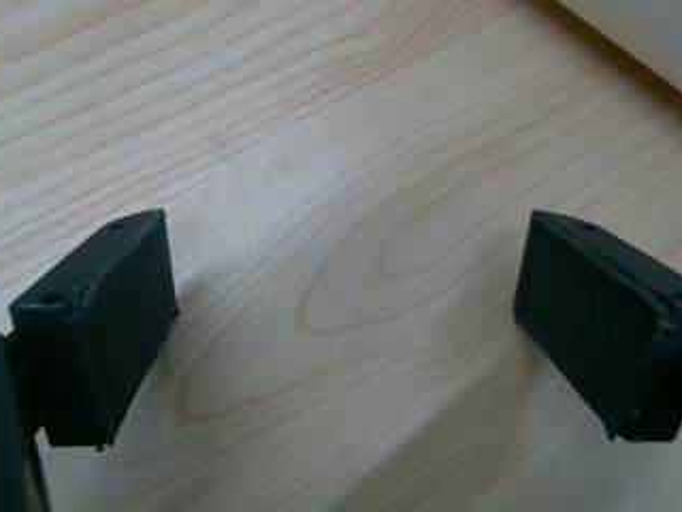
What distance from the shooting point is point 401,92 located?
0.13m

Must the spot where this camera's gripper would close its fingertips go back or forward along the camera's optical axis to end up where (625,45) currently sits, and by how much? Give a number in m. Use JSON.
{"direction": "forward", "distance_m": 0.026}

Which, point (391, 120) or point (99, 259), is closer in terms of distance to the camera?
point (99, 259)

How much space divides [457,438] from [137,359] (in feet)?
0.21

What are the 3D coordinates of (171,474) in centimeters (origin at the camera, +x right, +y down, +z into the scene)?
(-3.3, 4.2, 8.7)

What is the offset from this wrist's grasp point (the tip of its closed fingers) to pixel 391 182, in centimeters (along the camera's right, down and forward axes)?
(1.3, -1.4, 1.0)

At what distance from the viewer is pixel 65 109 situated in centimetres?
12.1

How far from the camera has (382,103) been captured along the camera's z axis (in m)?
0.13

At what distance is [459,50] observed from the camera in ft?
0.45

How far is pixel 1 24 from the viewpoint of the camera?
0.436 feet

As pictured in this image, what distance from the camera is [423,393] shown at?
3.80 inches

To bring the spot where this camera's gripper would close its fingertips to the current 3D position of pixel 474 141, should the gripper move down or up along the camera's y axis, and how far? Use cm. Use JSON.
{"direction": "up", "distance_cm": 2.6}

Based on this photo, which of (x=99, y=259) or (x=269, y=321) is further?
(x=269, y=321)

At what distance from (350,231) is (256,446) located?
0.170ft

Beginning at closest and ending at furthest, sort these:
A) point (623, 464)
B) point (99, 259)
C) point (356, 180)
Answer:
1. point (99, 259)
2. point (623, 464)
3. point (356, 180)

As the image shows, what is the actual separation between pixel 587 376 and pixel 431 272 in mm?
39

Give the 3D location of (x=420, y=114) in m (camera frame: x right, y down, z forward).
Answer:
(0.022, -0.039, 0.127)

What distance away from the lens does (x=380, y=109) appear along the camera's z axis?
0.13 metres

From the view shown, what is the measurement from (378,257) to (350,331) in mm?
19

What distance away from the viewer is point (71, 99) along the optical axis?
0.403ft

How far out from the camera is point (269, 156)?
119mm

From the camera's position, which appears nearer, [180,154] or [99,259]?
[99,259]

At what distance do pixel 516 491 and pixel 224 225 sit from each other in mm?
84

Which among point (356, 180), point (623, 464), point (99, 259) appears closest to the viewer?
point (99, 259)

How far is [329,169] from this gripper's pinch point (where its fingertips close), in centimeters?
2.1

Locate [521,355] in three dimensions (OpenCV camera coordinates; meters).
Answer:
(0.039, 0.021, 0.101)

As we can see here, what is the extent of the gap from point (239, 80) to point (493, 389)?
10.3cm
